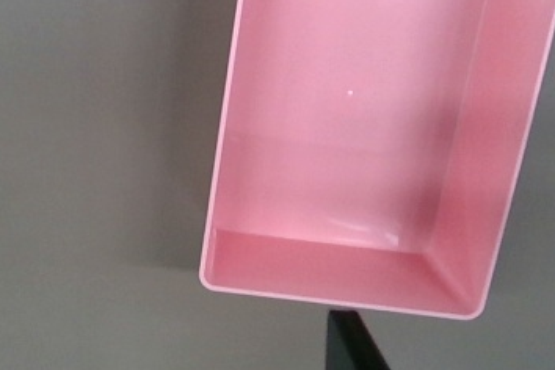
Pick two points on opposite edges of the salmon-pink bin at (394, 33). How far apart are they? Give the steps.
Actual span ≈ 25.2 cm
Edges: (227, 86), (529, 129)
Apparent span = √((529 - 227)² + (129 - 86)²) = 305 px
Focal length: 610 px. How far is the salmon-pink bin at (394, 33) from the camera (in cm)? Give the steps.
Depth = focal length × actual span / apparent span = 610 × 25.2 / 305 = 50.4 cm
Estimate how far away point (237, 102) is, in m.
0.567
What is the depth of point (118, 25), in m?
0.557
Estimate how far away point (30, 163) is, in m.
0.586
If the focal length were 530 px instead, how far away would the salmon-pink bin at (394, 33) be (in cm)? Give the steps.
Depth = focal length × actual span / apparent span = 530 × 25.2 / 305 = 43.8 cm
